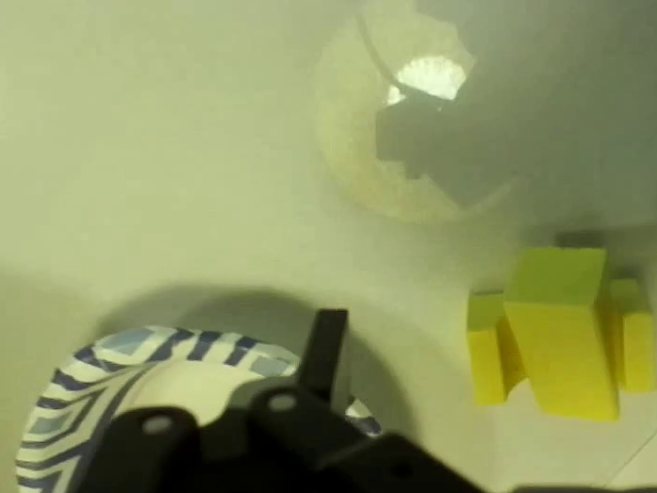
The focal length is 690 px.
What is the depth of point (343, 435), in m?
0.10
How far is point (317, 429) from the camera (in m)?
0.11
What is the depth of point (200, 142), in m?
0.23
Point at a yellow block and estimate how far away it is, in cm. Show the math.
Location: (634, 327)
Opposite edges: (630, 279), (639, 391)
Size in the image = √((639 − 630)² + (391 − 279)²) = 112 px
True size ≈ 3.7 cm
Distance = focal length × true size / size in the image = 690 × 3.7 / 112 = 22.8 cm
